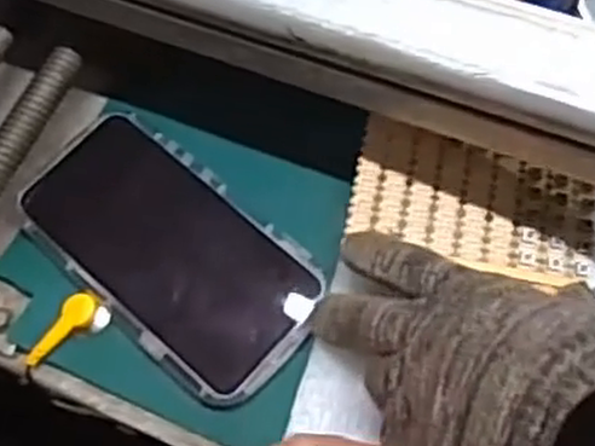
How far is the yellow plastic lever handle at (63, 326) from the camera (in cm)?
42.2
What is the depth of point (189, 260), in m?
0.432
